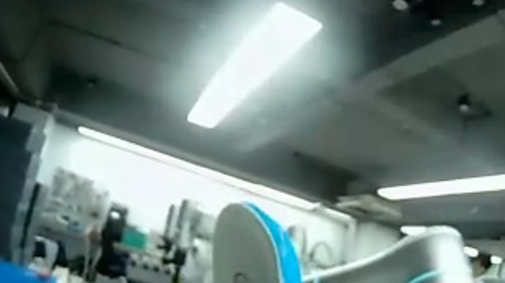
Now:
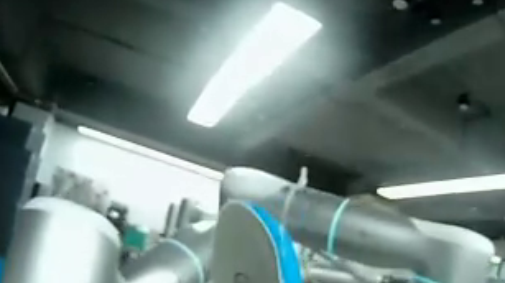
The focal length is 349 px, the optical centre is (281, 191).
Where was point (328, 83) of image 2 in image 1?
[331, 85]
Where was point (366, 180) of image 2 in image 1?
[366, 181]
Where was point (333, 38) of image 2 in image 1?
[335, 39]
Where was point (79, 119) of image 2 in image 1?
[80, 120]
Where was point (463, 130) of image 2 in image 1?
[463, 131]
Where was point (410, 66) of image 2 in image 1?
[410, 67]
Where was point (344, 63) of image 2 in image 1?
[347, 64]
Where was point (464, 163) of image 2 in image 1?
[465, 164]
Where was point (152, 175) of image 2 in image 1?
[152, 175]
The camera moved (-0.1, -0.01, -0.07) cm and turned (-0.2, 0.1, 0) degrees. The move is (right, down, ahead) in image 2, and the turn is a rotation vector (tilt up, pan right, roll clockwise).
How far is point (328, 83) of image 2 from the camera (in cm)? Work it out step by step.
In image 1: (331, 85)
Lens distortion: small
Without the rotation = (331, 85) rotated by (0.2, -0.1, 0) degrees = (330, 84)
Disparity in x = 330 − 328 = 2 px, too small to triangulate
Depth ≈ 310.9 cm
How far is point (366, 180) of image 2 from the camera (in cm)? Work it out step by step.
In image 1: (366, 181)
Lens distortion: small
Without the rotation = (366, 181) rotated by (0.2, -0.1, 0) degrees = (365, 180)
Disparity in x = 365 − 366 = -1 px, too small to triangulate
Depth ≈ 498.5 cm
